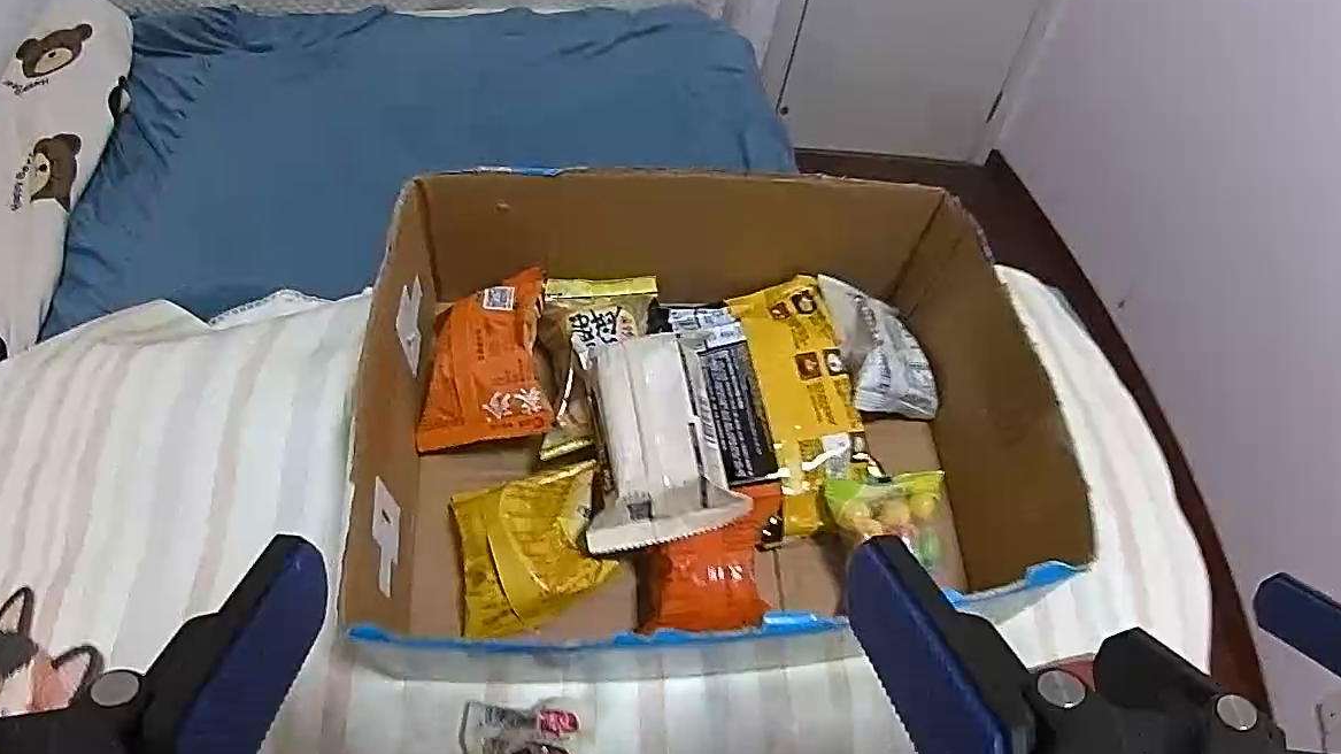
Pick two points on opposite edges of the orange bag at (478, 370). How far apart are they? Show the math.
Real span ≈ 8.6 cm
Opposite edges: (472, 295), (485, 443)
Apparent span = sqrt((485 - 472)^2 + (443 - 295)^2) = 149 px
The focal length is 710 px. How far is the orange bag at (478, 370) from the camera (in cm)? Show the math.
Depth = focal length * real span / apparent span = 710 * 8.6 / 149 = 41.0 cm
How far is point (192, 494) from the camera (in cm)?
34.7
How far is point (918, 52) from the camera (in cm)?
175.7
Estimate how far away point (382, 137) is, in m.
1.127
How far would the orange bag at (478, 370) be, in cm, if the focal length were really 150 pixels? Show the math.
Depth = focal length * real span / apparent span = 150 * 8.6 / 149 = 8.7 cm
